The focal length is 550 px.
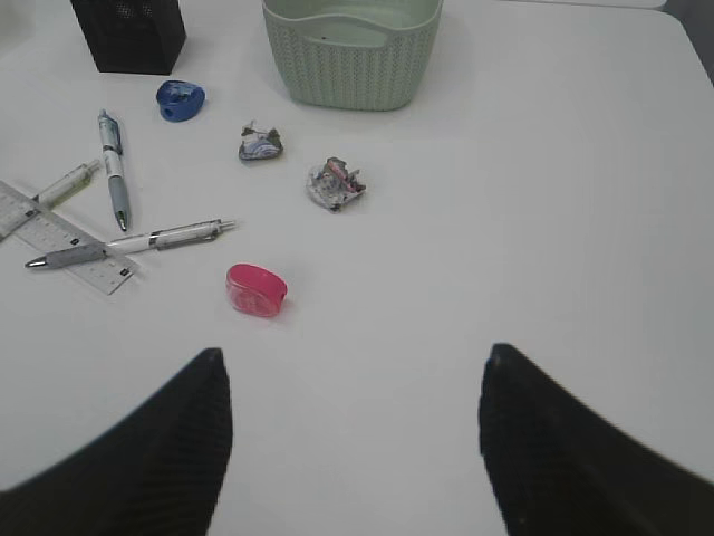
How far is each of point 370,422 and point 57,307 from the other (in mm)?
231

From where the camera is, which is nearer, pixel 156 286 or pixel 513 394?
pixel 513 394

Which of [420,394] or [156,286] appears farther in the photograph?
[156,286]

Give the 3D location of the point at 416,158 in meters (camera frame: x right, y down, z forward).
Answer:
(0.051, -0.079, 0.480)

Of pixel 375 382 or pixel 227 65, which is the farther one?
pixel 227 65

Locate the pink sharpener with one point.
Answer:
(258,288)

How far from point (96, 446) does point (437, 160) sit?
0.425m

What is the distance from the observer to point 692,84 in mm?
548

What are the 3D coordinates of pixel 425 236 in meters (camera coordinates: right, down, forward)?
(0.052, -0.009, 0.426)

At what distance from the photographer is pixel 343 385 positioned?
1.152 feet

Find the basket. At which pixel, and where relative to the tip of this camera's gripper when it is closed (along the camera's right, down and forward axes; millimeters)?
(354, 53), offset (-3, -194, 356)

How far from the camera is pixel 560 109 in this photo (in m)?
0.522

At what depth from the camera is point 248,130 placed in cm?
45.7

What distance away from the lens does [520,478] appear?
3.85 inches

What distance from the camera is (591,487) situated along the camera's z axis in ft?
0.233

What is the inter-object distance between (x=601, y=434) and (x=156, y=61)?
54.5cm

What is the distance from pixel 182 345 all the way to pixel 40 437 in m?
0.094

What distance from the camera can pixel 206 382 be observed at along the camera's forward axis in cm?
9.9

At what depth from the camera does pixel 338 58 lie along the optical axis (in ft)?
1.593
